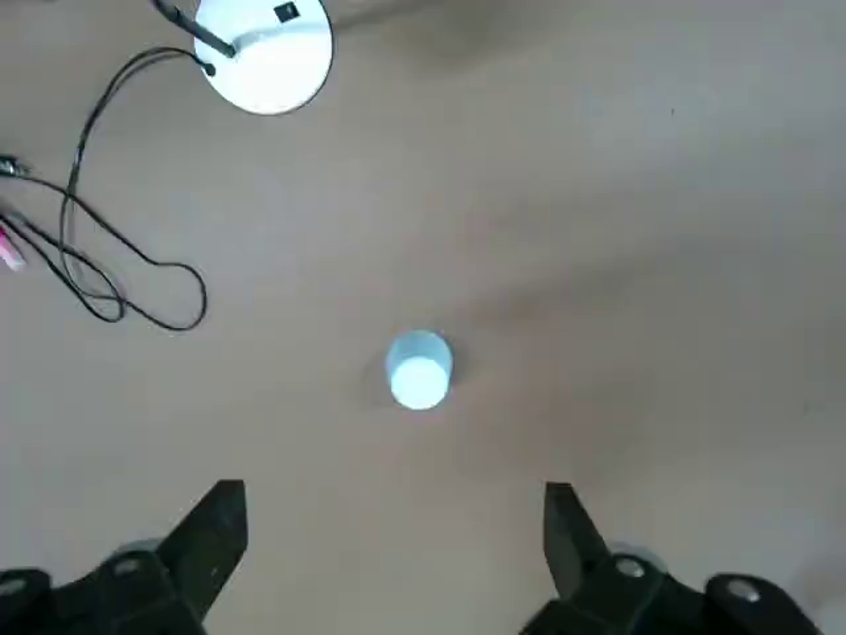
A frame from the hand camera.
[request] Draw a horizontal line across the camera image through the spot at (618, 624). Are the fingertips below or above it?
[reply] above
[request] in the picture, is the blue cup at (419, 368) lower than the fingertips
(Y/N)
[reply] N
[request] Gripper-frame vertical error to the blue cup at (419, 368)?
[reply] down 3.9 centimetres
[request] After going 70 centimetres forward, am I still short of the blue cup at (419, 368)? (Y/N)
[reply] N
